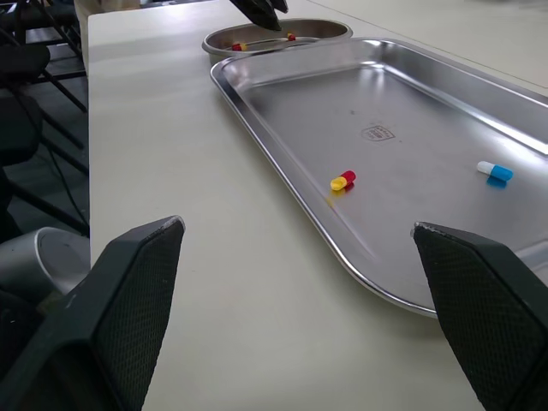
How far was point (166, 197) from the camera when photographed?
20.7 cm

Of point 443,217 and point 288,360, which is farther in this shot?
point 443,217

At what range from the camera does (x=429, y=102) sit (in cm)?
28.9

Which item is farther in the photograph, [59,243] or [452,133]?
[59,243]

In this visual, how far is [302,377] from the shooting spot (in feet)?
0.400

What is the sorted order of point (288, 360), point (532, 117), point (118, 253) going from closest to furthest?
point (118, 253), point (288, 360), point (532, 117)

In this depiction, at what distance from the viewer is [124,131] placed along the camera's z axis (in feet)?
0.900

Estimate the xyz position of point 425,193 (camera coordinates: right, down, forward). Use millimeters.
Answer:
(91, -8, 199)

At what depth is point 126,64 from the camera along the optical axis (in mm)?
398

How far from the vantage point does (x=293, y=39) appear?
0.425 m

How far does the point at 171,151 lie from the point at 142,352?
7.79 inches

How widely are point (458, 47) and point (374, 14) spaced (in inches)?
7.34

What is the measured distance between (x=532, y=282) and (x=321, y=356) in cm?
8.3

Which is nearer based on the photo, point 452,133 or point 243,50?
point 452,133

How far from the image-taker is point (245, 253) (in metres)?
0.168

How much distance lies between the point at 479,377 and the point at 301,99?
0.875ft

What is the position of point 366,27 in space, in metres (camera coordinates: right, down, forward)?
(0.132, -0.256, 0.469)

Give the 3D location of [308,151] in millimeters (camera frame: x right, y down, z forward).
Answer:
(25, -40, 237)

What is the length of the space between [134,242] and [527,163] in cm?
24.8

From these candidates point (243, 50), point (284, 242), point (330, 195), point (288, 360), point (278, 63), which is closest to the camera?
point (288, 360)

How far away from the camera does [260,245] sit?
172 mm

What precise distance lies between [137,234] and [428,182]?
0.181m

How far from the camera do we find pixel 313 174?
8.49 inches
